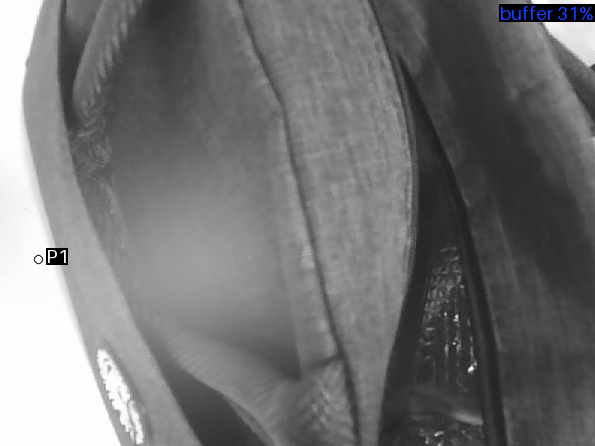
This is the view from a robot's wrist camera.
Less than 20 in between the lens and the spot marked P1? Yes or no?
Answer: yes
